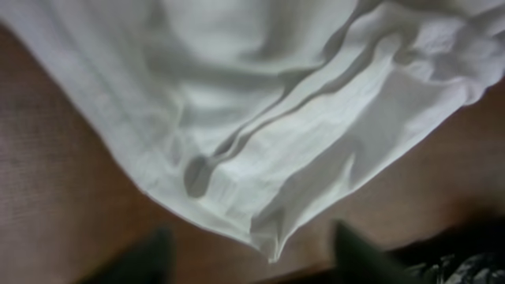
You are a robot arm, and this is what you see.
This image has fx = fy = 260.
If I want the fingers aimed exactly at the white cloth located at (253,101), how do I shift them without going forward?

It needs 1 mm right and 35 mm up.

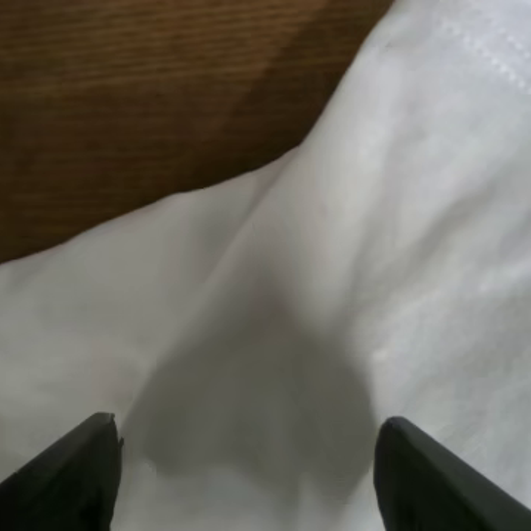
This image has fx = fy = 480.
If I want the fingers aimed exactly at the white cloth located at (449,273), how do I shift them without going forward?

It needs 48 mm right and 22 mm up.

